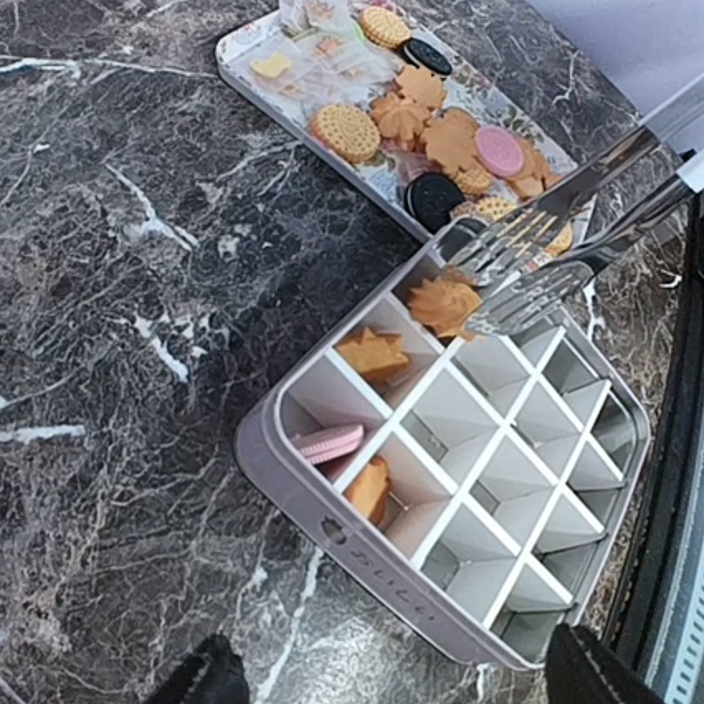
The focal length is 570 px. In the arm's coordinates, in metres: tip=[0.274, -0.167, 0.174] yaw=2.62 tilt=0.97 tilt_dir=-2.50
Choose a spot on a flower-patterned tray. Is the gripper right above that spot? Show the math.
Flower-patterned tray: pixel (384, 179)
Going straight down, the gripper lands at: (209, 624)
Error right in the image ≈ 0.082 m
Error up in the image ≈ 0.269 m
Image right, in the arm's axes = (cos(yaw), sin(yaw)) = (cos(2.62), sin(2.62)) = (-0.867, 0.498)
Image up, in the arm's axes = (-sin(yaw), cos(yaw)) = (-0.498, -0.867)
Move = error right × image right + error up × image up = 0.082 × (-0.867, 0.498) + 0.269 × (-0.498, -0.867) = (-0.205, -0.192) m
Target = tip + move = (0.274, -0.167) + (-0.205, -0.192) = (0.069, -0.359) m
Distance to move = √((-0.205)² + (-0.192)²) = 0.281 m
Lined up (within 0.02 m)? 0.281 ≥ 0.02, so no
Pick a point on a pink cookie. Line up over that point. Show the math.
Pink cookie: pixel (501, 151)
Going straight down, the gripper lands at: (209, 624)
Error right in the image ≈ 0.170 m
Error up in the image ≈ 0.323 m
Image right, in the arm's axes = (cos(yaw), sin(yaw)) = (cos(2.62), sin(2.62)) = (-0.867, 0.498)
Image up, in the arm's axes = (-sin(yaw), cos(yaw)) = (-0.498, -0.867)
Move = error right × image right + error up × image up = 0.170 × (-0.867, 0.498) + 0.323 × (-0.498, -0.867) = (-0.308, -0.195) m
Target = tip + move = (0.274, -0.167) + (-0.308, -0.195) = (-0.034, -0.362) m
Distance to move = √((-0.308)² + (-0.195)²) = 0.365 m
Lined up before the move (within 0.02 m)? 0.365 ≥ 0.02, so no
